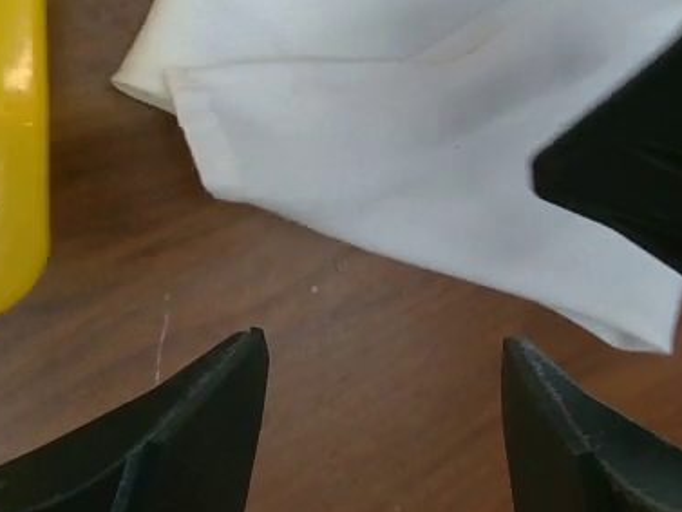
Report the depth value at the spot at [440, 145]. Maybe 26.5 centimetres.
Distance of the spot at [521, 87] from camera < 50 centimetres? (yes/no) Yes
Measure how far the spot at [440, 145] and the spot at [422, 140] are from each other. approx 0.8 centimetres
